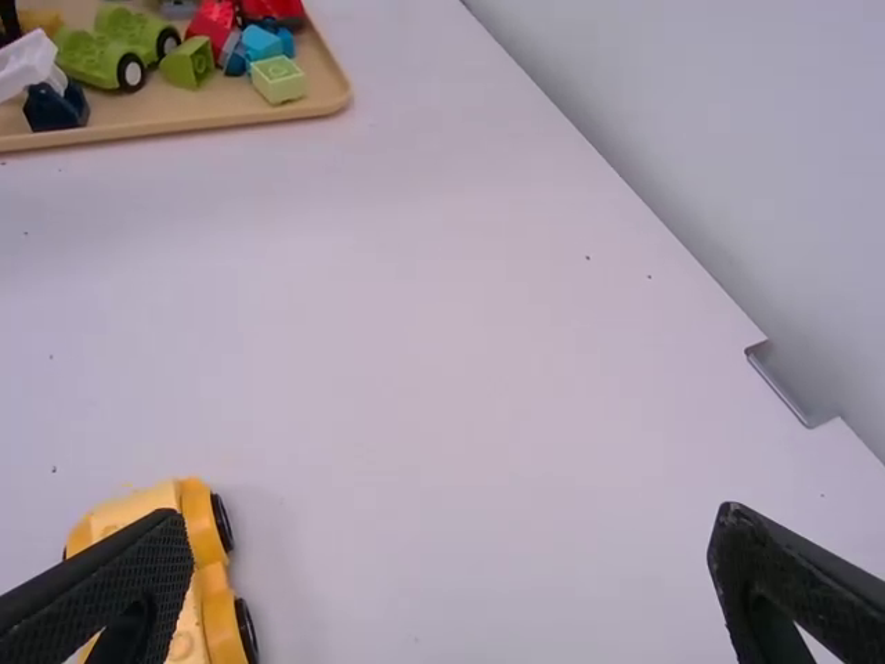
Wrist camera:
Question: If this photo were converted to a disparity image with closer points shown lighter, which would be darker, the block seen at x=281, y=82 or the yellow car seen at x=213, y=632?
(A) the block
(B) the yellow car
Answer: A

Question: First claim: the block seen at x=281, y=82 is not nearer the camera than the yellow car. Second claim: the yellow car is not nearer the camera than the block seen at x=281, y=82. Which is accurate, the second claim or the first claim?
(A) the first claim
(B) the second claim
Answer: A

